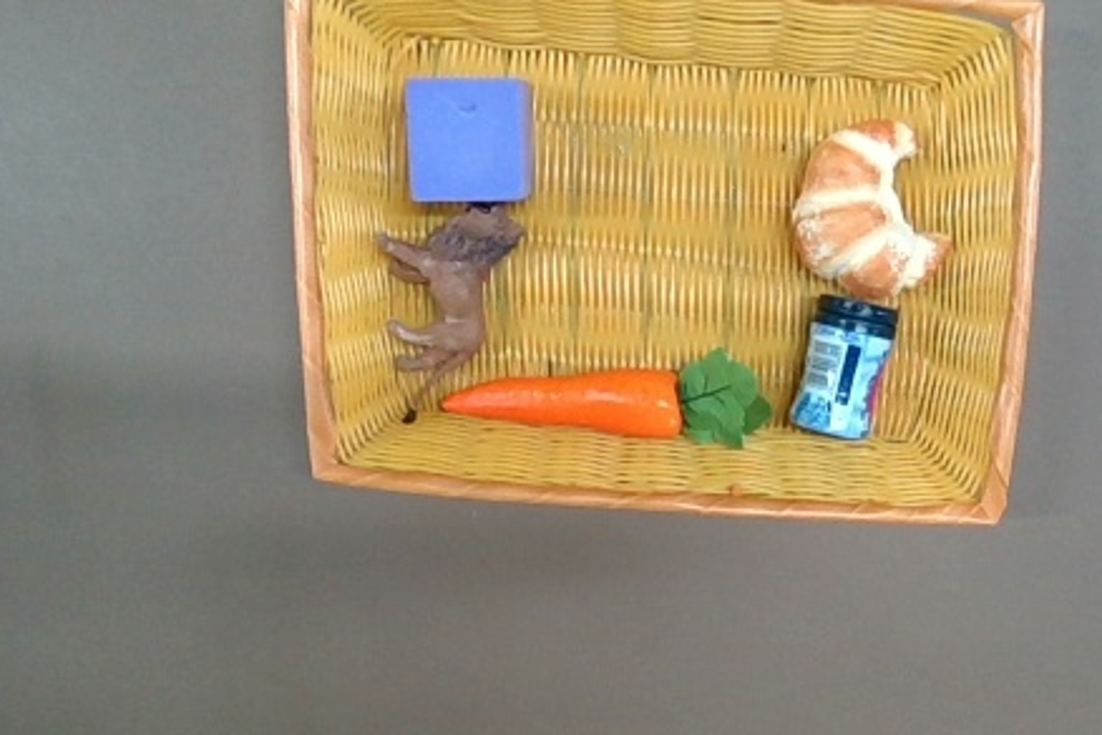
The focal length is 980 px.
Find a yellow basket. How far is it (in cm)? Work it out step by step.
Location: (693, 84)
Endpoints: (296, 213), (1031, 261)
Span in pixels = sqrt((1031 - 296)**2 + (261 - 213)**2) = 737 px
Actual span ~ 39.3 cm
Depth = focal length * actual span / span in pixels = 980 * 39.3 / 737 = 52.3 cm
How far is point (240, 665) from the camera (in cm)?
61.2
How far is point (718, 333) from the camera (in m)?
0.588
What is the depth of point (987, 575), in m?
0.618
